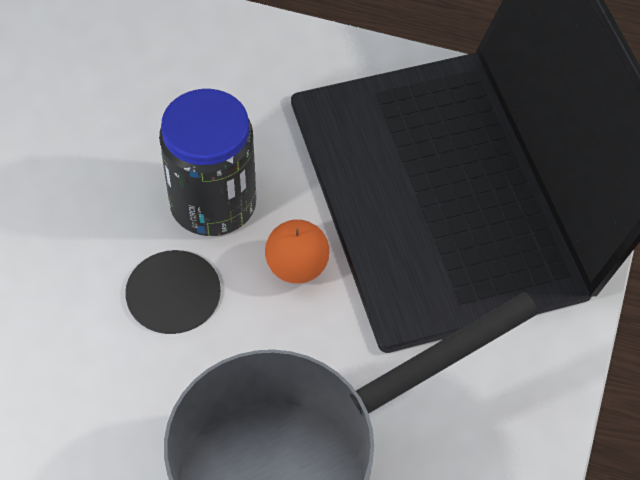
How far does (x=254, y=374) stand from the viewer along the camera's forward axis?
1.120 m

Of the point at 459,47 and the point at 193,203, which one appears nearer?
the point at 193,203

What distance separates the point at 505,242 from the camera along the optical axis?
4.102ft

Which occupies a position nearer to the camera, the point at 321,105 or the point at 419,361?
the point at 419,361

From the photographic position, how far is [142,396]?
1.172 metres

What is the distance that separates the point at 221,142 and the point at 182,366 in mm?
209

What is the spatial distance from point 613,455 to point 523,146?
2.666 ft

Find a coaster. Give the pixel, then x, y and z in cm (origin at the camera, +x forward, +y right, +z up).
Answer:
(173,292), at (122.7, -13.9, -5.0)

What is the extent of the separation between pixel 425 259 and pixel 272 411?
0.212 metres

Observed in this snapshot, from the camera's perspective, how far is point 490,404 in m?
1.172

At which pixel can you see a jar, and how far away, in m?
[208,161], 1.161 m

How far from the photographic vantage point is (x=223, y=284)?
1.237 meters

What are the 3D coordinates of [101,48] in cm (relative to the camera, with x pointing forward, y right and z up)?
(139.3, -23.5, 20.6)

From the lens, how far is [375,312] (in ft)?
3.964

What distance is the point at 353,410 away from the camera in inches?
43.00

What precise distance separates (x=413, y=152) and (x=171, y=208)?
0.250 metres

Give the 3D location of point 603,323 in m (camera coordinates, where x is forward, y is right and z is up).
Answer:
(1.218, 0.266, -0.078)

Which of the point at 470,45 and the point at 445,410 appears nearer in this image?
the point at 445,410

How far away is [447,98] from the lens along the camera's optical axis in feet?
4.413
